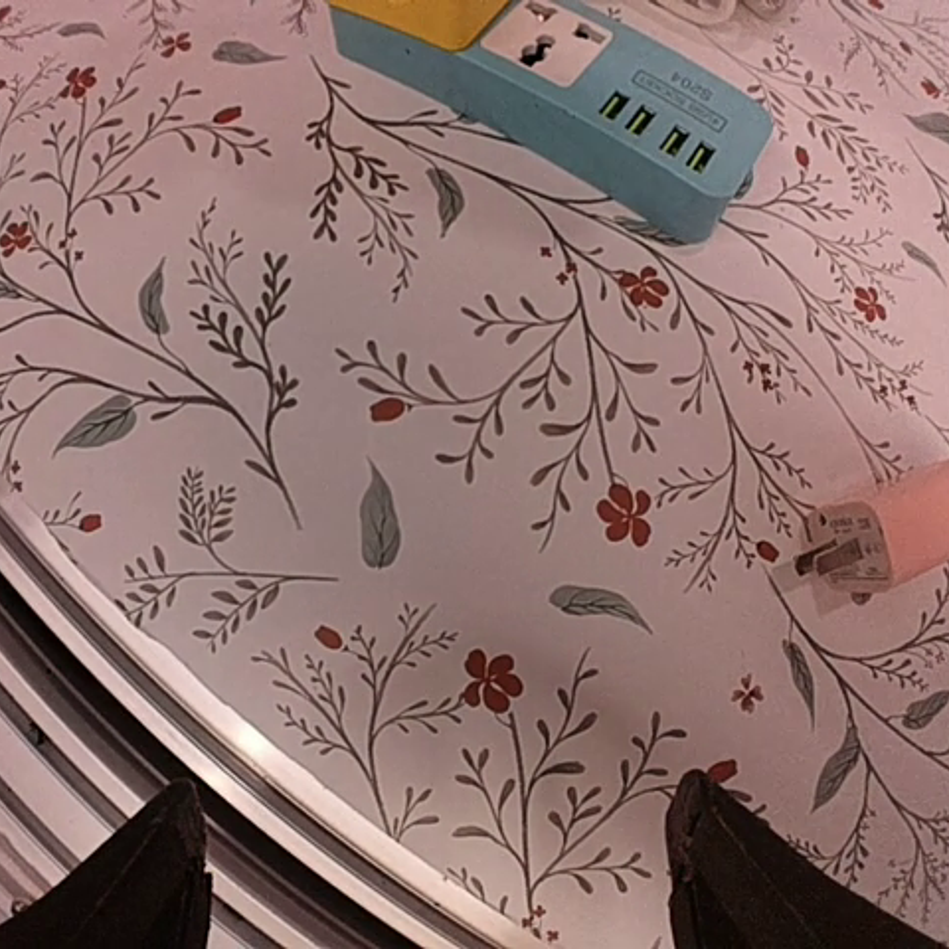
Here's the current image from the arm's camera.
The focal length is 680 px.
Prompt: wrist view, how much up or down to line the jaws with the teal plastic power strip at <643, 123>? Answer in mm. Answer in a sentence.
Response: Shift 108 millimetres up to line up.

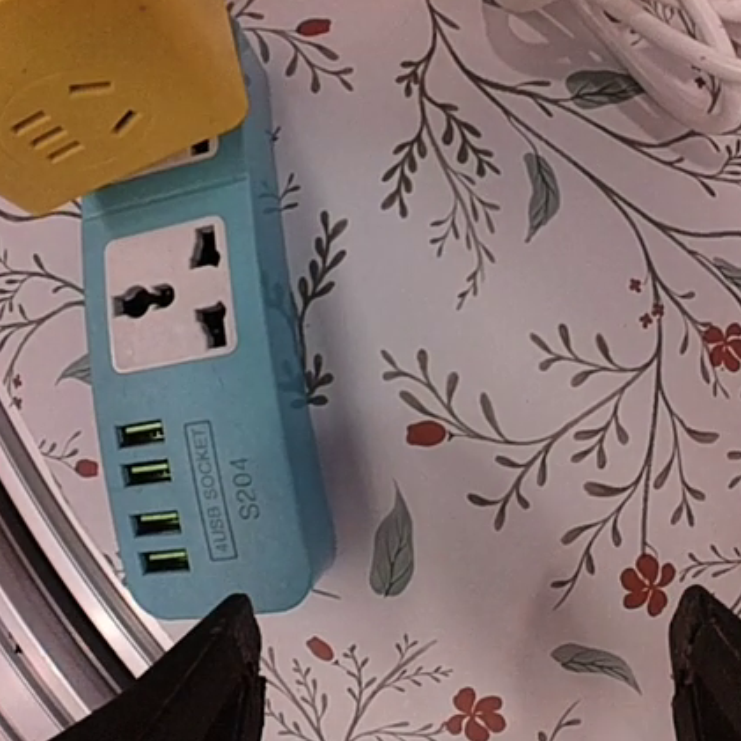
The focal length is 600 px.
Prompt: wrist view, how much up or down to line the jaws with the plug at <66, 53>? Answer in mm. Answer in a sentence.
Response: Shift 94 millimetres up to line up.

